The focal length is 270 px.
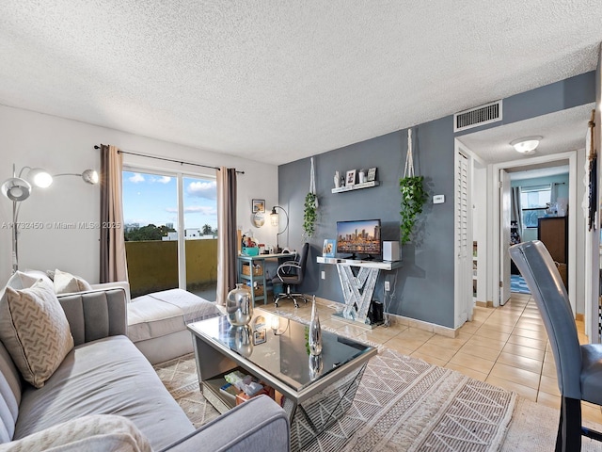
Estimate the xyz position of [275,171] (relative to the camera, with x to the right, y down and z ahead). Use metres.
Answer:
(-0.51, -1.06, 5.26)

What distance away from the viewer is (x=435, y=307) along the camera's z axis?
312cm

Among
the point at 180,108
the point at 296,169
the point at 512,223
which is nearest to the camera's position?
the point at 180,108

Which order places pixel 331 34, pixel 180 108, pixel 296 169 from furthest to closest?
pixel 296 169 → pixel 180 108 → pixel 331 34

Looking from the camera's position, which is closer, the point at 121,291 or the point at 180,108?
the point at 121,291

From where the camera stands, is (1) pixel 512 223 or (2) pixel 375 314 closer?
(2) pixel 375 314

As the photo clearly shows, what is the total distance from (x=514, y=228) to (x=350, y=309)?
19.3ft

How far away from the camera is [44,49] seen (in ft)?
6.19

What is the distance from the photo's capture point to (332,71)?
2174 mm

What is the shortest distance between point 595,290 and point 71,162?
5175 mm

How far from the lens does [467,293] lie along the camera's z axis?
3.46 meters

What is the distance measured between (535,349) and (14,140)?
566 centimetres

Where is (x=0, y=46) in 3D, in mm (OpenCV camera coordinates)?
(-2089, -1245, 1856)

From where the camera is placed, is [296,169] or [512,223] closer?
[296,169]

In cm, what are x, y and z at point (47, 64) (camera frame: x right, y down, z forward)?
(-195, -124, 206)

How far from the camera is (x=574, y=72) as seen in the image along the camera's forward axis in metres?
2.22

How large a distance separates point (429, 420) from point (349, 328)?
161 cm

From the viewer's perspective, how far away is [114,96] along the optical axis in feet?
8.35

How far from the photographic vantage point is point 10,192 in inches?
92.8

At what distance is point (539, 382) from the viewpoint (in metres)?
2.07

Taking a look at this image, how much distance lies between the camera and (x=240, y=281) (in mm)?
4523

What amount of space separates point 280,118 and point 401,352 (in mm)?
2797

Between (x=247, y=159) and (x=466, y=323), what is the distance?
13.6 ft
